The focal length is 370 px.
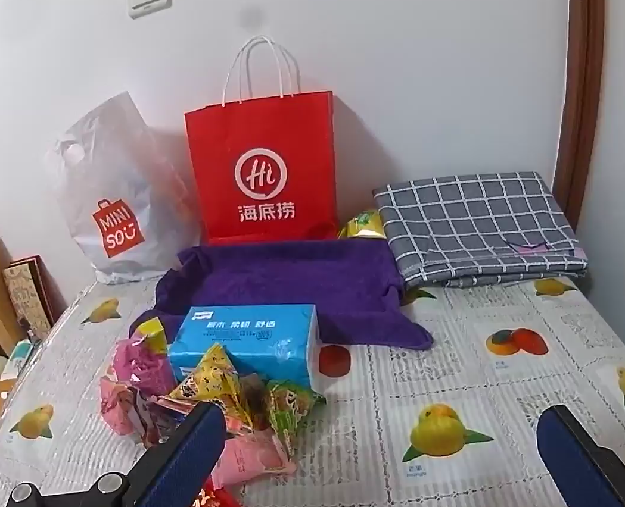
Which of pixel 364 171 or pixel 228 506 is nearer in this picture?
pixel 228 506

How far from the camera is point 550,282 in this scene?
19.38 inches

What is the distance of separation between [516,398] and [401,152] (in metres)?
0.480

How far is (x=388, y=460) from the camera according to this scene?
277mm

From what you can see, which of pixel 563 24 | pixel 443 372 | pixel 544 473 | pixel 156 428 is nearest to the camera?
pixel 544 473

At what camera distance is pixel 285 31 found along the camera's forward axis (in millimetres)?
554

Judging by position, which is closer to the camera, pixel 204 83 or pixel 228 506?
pixel 228 506

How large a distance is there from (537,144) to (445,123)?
199 mm

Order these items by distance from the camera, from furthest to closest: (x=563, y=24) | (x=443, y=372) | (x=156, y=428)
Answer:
(x=563, y=24), (x=443, y=372), (x=156, y=428)

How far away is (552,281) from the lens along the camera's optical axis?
49.2 centimetres

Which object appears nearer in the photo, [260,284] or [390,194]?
[260,284]

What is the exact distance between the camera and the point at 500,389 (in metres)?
0.327

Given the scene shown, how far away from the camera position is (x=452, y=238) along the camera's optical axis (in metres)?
0.560

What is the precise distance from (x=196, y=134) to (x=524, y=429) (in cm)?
58.9

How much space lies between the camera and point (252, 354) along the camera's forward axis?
1.137 feet

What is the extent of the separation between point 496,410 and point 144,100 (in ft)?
2.456

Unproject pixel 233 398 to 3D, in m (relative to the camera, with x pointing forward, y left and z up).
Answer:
(0.288, 0.071, -0.119)

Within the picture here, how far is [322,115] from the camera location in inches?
20.67

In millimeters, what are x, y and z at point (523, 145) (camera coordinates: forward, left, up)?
(617, -402, 228)

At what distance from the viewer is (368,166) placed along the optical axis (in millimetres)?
664

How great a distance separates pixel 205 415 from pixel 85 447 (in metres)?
0.350

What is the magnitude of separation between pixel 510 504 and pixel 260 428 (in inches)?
9.15

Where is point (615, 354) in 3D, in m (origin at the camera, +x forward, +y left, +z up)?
(0.326, -0.370, -0.117)
